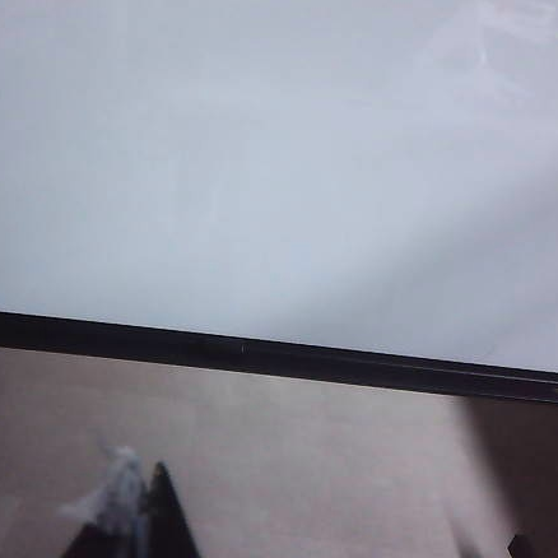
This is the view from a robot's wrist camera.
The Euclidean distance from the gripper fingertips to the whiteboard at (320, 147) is 334 mm.
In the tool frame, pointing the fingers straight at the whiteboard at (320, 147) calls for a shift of 89 mm to the right and 49 mm down.
